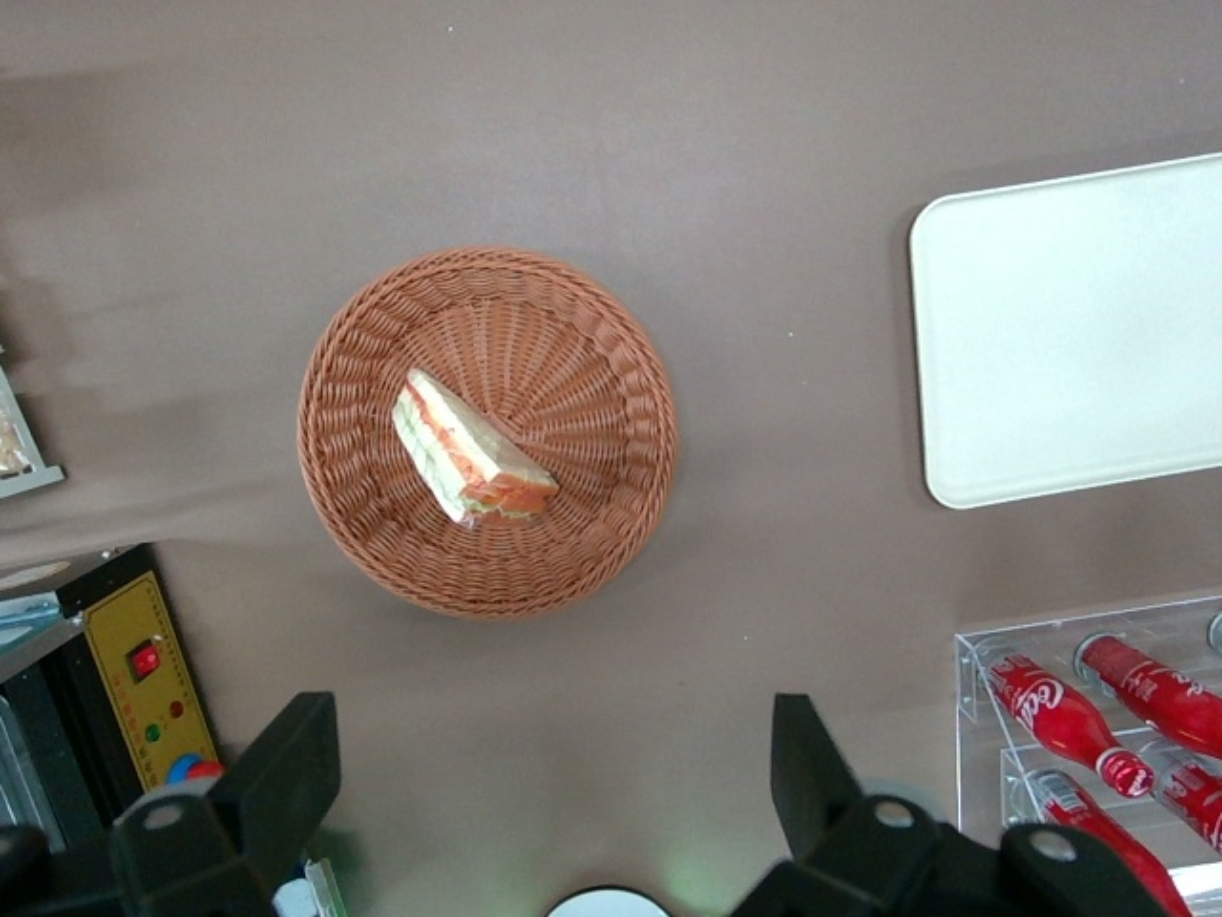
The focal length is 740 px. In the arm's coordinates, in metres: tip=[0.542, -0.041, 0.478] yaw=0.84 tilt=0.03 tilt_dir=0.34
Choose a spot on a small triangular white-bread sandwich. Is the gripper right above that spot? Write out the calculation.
Small triangular white-bread sandwich: pixel (468, 451)
Where the gripper would land: (582, 431)
Error right in the picture: about -0.079 m
Error up in the picture: about -0.001 m
Picture right, in the arm's axes = (cos(yaw), sin(yaw)) = (cos(0.84), sin(0.84)) = (0.667, 0.745)
Picture up, in the arm's axes = (-sin(yaw), cos(yaw)) = (-0.745, 0.667)
Move = error right * picture right + error up * picture up = -0.079 * (0.667, 0.745) + (-0.001) * (-0.745, 0.667) = (-0.052, -0.060) m
New position = tip + move = (0.542, -0.041) + (-0.052, -0.060) = (0.490, -0.101) m
Length of the move = sqrt((-0.052)^2 + (-0.060)^2) = 0.079 m
Lined up (within 0.02 m)? 0.079 >= 0.02, so no
